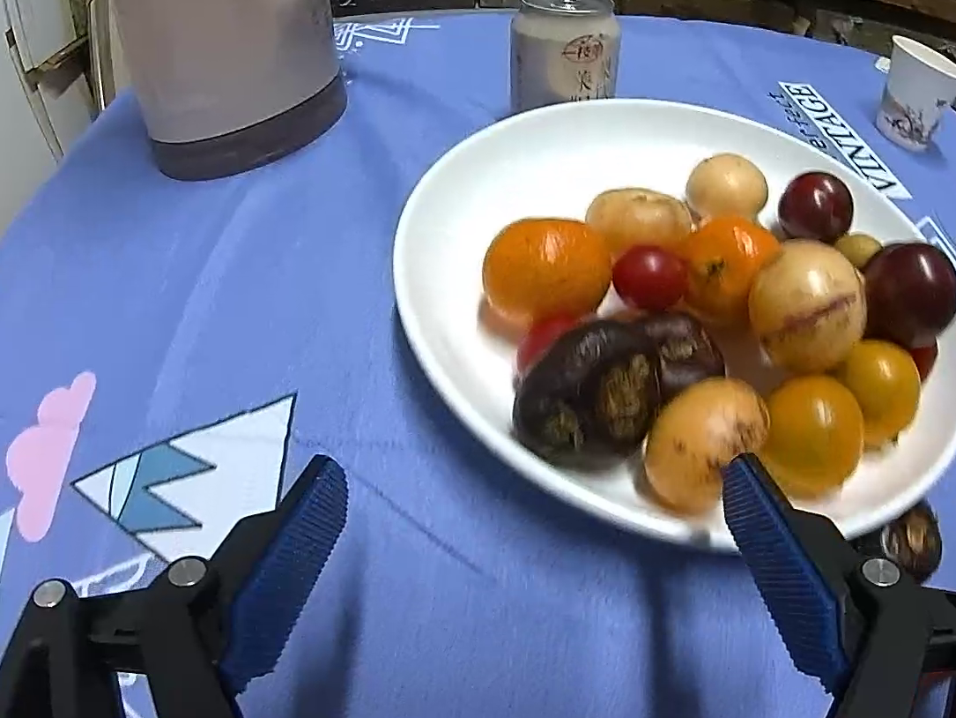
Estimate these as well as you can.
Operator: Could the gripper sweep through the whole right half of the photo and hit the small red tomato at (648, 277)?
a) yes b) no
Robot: a)
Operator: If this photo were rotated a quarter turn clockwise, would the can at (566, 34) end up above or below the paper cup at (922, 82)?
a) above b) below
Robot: a)
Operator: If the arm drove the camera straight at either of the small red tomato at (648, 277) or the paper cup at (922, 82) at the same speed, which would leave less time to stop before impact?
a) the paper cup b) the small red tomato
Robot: b)
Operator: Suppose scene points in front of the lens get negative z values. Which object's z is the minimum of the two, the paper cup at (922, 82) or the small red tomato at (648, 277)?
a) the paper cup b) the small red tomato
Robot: a)
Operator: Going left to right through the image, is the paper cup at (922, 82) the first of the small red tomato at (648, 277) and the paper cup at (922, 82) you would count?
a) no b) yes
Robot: a)
